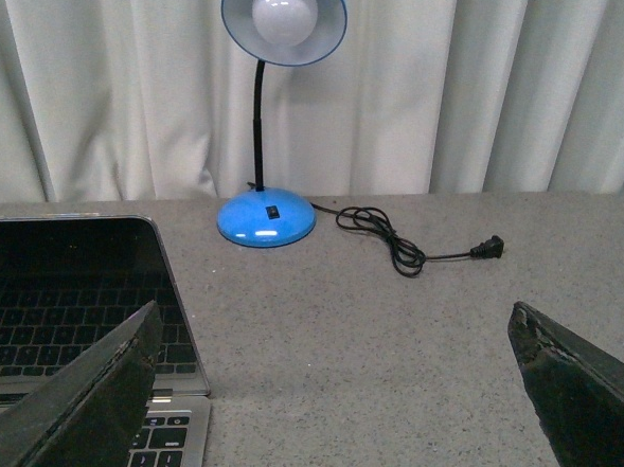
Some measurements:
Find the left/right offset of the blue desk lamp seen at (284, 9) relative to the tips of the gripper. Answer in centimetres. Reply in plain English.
I'd say 1.7 cm to the left.

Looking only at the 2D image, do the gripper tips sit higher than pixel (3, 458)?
Yes.

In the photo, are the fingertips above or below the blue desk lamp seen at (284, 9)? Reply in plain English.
In the photo, the fingertips are below the blue desk lamp seen at (284, 9).

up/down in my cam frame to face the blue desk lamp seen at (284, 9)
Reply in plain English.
Head up to aim at the blue desk lamp seen at (284, 9).

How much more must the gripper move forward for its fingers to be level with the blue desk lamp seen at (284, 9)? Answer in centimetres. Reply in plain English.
36.3 cm along the approach axis.

